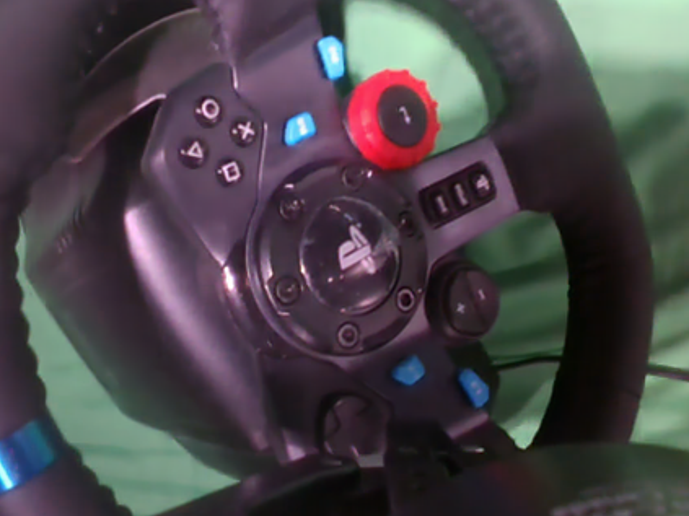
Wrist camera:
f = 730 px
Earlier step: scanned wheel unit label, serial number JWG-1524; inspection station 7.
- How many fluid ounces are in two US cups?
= 16 fluid ounces
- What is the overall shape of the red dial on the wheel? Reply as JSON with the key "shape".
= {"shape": "round"}
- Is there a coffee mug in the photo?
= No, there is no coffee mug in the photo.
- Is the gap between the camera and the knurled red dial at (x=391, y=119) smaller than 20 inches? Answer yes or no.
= Yes
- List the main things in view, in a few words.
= Gaming steering wheel, cable, green cloth-like backdrop
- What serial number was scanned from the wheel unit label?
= The serial number scanned was JWG-1524.
